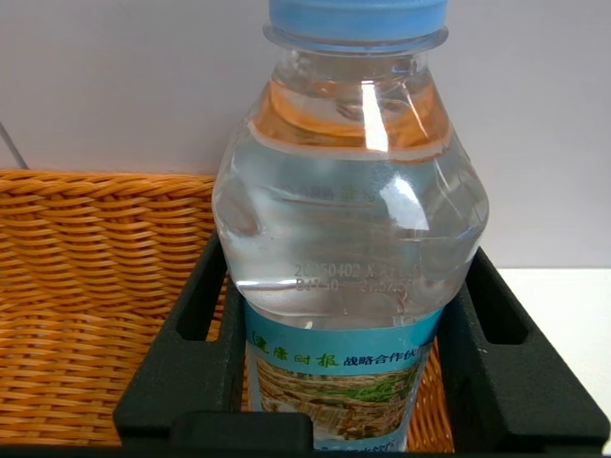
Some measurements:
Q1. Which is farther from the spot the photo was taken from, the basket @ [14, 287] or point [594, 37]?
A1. basket @ [14, 287]

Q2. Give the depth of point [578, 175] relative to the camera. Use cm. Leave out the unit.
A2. 22

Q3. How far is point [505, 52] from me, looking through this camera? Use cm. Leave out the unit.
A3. 17

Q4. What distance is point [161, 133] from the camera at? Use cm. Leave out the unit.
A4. 18

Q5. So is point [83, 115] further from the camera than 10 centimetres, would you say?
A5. Yes.

